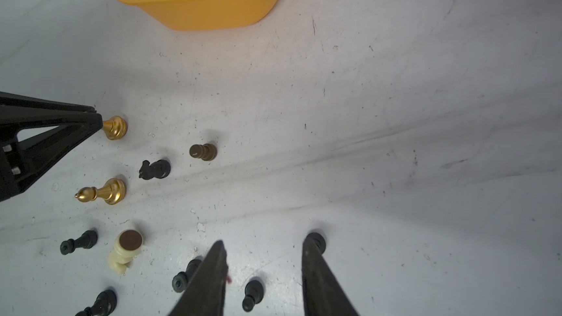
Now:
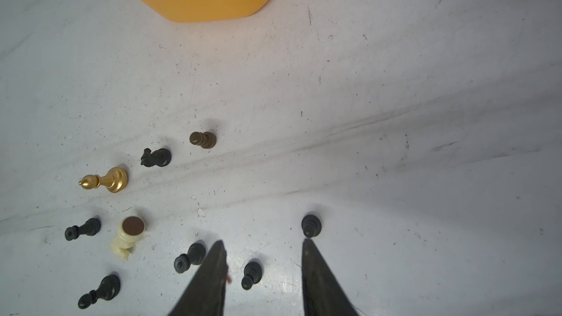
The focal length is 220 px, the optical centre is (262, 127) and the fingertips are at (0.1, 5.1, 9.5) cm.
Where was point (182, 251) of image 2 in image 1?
[181, 268]
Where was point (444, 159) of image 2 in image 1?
[454, 177]
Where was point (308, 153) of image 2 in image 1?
[311, 168]
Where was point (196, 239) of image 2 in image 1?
[196, 255]
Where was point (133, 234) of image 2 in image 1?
[131, 250]
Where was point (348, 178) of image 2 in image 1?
[354, 195]
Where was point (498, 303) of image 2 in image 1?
out of view
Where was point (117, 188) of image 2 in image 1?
[114, 200]
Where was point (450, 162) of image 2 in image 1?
[460, 180]
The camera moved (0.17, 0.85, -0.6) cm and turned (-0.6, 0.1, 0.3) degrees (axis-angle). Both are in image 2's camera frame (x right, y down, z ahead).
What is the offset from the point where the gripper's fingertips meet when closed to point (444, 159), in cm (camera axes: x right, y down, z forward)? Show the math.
In image 1: (454, 177)
Lens distortion: small, but non-square pixels can throw off triangulation
Estimated depth ~ 16.0 cm
Right of the camera ~ 13.4 cm
Down from the camera ~ 2.2 cm
Offset = (right, down, depth) - fingertips = (13.4, 2.2, 16.0) - (0.1, 5.1, 9.5) = (13.3, -2.9, 6.5) cm
Is that point where the fingertips would close? no
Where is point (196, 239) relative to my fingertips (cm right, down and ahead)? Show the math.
In image 1: (196, 255)
Lens distortion: small
Corrected for the turn = (196, 255) rotated by (0.6, -0.1, -0.3) degrees = (197, 252)
Shift in y = 252 - 239 = 13 px
Pixels from centre = 252 - 127 = 125 px
Depth = (focal length * move down - pixels from centre * move ahead) / shift = (220 * 0.85 - 125 * (-0.6)) / 13 = (187 - (-75)) / 13 = 262 / 13 = 20.2 cm
Right of the camera ~ -6.0 cm
Down from the camera ~ 9.6 cm
Offset = (right, down, depth) - fingertips = (-6.0, 9.6, 20.2) - (0.1, 5.1, 9.5) = (-6.1, 4.5, 10.7) cm
Is that point where the fingertips would close? no
